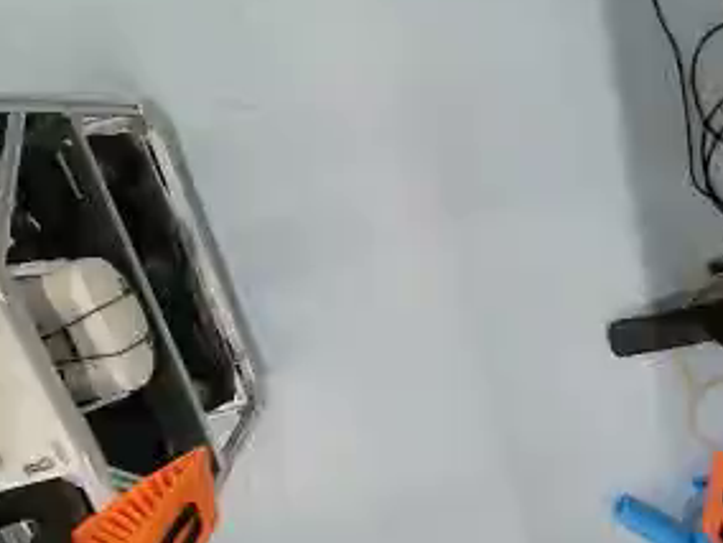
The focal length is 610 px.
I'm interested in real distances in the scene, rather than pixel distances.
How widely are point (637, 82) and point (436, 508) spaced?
941 millimetres

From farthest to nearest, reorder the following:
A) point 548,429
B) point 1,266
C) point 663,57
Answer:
point 548,429
point 663,57
point 1,266

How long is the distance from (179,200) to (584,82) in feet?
2.318

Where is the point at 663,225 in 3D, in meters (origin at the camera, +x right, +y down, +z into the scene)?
(0.569, -0.088, 1.089)

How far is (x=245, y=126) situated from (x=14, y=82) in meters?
0.377

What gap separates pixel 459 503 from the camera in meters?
1.278

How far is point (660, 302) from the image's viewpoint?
112.6 centimetres

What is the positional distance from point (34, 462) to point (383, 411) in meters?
0.712

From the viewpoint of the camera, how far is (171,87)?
1.115m

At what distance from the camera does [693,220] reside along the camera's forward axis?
3.547ft

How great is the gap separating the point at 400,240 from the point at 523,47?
0.393 m

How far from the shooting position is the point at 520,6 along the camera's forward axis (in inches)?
40.43

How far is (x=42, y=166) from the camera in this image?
75.2 cm

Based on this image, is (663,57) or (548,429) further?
(548,429)

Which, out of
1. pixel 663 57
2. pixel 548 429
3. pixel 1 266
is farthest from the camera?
pixel 548 429

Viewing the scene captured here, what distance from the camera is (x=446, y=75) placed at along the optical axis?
1.066 metres

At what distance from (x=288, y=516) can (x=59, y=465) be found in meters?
0.783

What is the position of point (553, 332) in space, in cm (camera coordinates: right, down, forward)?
(38.2, 12.2, 116.2)

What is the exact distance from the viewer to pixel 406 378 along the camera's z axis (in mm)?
1215

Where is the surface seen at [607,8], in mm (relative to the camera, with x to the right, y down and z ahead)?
(413, -438, 1013)

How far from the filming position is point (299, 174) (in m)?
1.132

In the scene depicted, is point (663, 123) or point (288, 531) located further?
point (288, 531)
